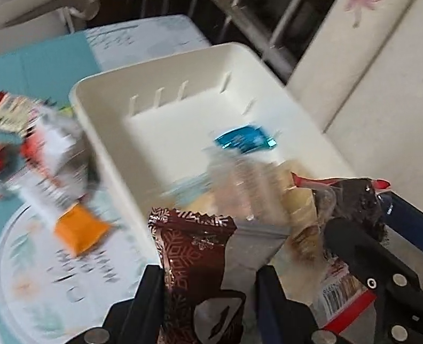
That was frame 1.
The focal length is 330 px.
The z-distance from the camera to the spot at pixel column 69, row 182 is 325 mm.
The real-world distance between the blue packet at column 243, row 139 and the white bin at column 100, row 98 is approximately 188 mm.
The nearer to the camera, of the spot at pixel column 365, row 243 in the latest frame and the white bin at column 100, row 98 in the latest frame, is the spot at pixel column 365, row 243 in the latest frame.
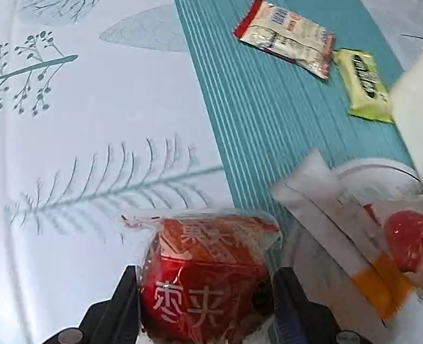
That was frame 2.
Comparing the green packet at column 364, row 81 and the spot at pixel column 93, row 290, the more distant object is the green packet at column 364, row 81.
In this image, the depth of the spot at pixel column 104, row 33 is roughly 245 mm.
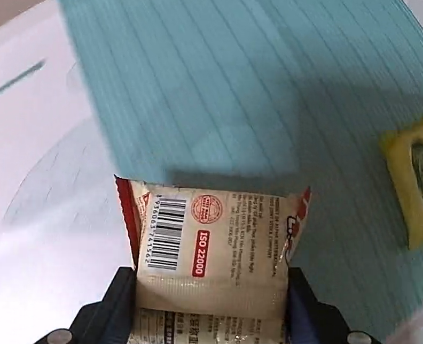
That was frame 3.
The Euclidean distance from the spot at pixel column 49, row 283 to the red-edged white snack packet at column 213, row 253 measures 92 mm.
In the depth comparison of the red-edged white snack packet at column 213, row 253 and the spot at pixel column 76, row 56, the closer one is the red-edged white snack packet at column 213, row 253.
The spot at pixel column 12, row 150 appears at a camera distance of 155 mm.
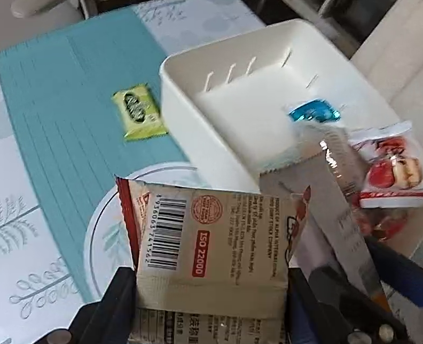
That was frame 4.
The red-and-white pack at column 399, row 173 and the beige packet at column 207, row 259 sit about 290 mm from each other.
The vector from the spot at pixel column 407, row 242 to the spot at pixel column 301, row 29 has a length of 318 mm.
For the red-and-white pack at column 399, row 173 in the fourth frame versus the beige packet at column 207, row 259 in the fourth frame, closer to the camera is the beige packet.
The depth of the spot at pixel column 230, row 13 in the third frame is 178 mm.
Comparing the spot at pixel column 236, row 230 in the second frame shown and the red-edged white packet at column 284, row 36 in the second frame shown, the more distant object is the red-edged white packet at column 284, row 36 in the second frame shown.
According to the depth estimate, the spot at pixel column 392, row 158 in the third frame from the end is 257 mm from the camera.
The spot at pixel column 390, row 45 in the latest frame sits 337 mm from the camera.
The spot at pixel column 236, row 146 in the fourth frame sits 400 mm from the camera.
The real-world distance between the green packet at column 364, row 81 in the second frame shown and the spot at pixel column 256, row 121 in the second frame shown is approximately 109 mm.
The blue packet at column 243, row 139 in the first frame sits 431 mm from the camera.
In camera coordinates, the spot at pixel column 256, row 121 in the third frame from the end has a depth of 240 mm.
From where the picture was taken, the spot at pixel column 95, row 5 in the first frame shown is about 702 mm away.
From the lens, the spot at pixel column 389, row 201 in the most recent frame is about 295 mm away.
